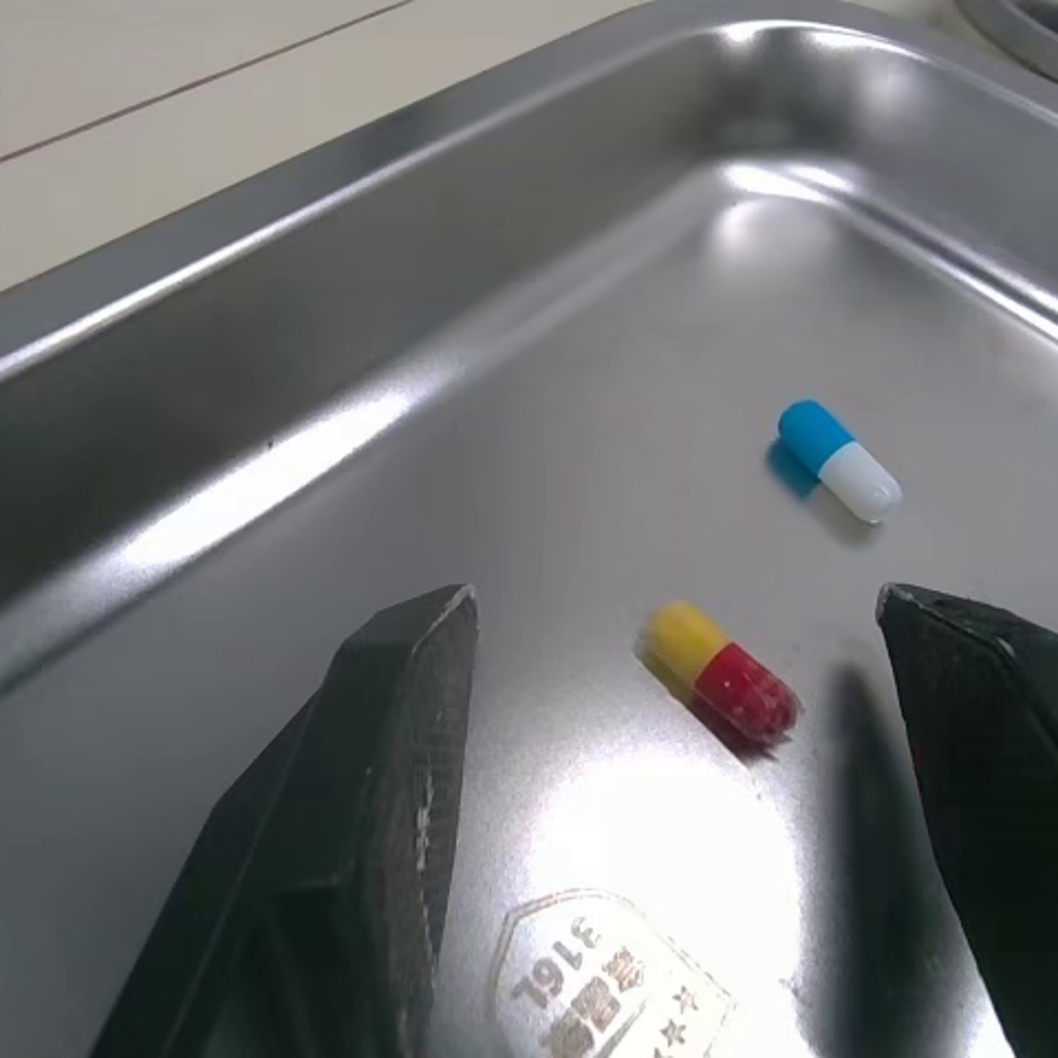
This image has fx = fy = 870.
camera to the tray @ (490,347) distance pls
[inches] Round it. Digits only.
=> 5
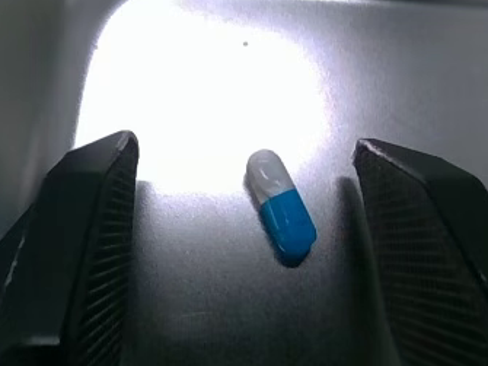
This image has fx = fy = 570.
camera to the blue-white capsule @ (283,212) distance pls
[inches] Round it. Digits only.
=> 4
